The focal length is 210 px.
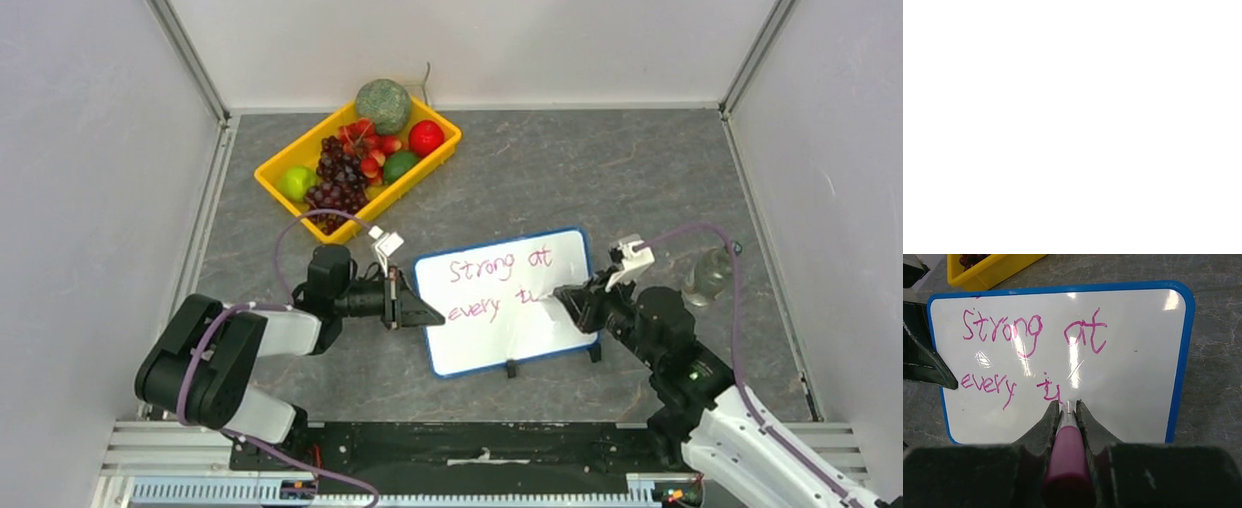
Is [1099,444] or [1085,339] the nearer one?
[1099,444]

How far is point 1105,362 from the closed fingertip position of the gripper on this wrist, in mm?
63

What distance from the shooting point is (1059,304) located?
19.2cm

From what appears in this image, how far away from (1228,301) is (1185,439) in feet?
0.654

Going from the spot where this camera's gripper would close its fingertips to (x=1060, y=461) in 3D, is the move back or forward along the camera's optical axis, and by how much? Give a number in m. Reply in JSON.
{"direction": "back", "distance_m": 0.081}

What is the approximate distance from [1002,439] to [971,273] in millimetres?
354

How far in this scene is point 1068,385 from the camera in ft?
0.693

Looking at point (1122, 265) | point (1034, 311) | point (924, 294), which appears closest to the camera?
point (1034, 311)

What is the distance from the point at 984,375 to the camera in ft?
0.822

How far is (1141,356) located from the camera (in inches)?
6.96

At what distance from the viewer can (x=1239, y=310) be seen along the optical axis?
269 millimetres

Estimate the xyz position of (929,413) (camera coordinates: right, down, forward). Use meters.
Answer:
(-0.272, 0.061, 0.395)

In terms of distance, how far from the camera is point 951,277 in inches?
17.20

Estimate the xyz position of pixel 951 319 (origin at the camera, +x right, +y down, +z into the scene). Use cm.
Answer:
(-14.5, -7.5, 24.9)

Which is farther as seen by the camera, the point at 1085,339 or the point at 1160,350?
the point at 1085,339

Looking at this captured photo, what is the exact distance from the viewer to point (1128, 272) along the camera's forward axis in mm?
357

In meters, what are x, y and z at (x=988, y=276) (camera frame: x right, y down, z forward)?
(-0.178, -0.227, 0.443)

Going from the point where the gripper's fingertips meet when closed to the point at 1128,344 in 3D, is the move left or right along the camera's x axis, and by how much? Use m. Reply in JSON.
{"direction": "right", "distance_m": 0.051}

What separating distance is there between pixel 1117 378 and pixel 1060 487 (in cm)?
13.9

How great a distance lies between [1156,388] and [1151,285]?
8.4 centimetres

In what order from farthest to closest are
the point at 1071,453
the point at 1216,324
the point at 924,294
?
the point at 924,294 > the point at 1216,324 > the point at 1071,453

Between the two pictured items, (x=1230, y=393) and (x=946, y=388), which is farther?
(x=946, y=388)

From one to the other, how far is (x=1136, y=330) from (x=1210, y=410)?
148 millimetres

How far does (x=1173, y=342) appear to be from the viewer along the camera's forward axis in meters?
0.164

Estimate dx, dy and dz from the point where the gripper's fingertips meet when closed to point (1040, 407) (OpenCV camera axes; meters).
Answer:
(-0.032, 0.011, 0.081)

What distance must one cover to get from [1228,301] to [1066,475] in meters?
0.334

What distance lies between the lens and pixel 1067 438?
8.6 centimetres
